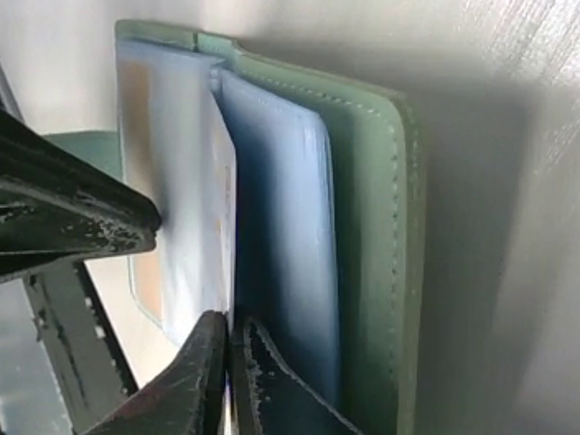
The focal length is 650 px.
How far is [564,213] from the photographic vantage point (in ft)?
0.295

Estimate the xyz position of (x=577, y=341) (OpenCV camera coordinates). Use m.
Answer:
(0.040, 0.017, 0.091)

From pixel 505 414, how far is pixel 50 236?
141 millimetres

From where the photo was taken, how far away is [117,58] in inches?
8.22

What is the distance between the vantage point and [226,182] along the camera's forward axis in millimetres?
136

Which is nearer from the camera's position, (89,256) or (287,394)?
(287,394)

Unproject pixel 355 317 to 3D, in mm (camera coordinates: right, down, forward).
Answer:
(11, 17, 112)

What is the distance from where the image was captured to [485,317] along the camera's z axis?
105 mm

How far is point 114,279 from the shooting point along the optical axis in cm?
28.4

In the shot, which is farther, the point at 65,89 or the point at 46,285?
the point at 46,285

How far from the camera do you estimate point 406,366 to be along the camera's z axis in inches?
4.12

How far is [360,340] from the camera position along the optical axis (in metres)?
0.111

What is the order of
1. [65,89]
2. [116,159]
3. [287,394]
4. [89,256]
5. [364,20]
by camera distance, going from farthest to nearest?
[65,89]
[116,159]
[89,256]
[364,20]
[287,394]

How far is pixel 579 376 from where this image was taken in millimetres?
92

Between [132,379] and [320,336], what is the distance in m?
0.198

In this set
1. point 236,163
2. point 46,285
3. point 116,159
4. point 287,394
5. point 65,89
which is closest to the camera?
point 287,394

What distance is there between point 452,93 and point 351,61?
0.083 feet

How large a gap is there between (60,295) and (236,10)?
26.4 cm

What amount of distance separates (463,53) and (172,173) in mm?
105

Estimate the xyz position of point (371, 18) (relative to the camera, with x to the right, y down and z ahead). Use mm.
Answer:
(14, -35, 116)

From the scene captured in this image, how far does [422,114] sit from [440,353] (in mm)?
42

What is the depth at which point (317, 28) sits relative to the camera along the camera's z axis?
0.129 metres
